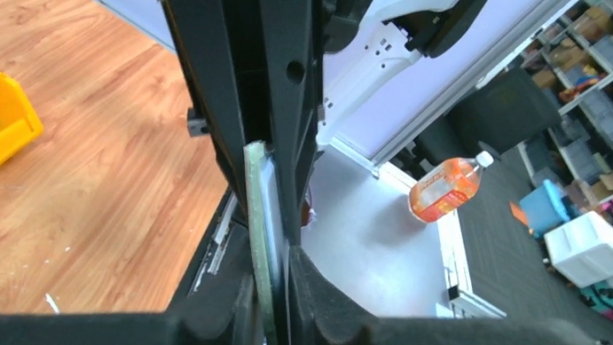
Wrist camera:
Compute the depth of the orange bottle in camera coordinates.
84.3 cm
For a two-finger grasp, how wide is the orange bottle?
9.7 cm
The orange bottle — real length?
20.5 cm
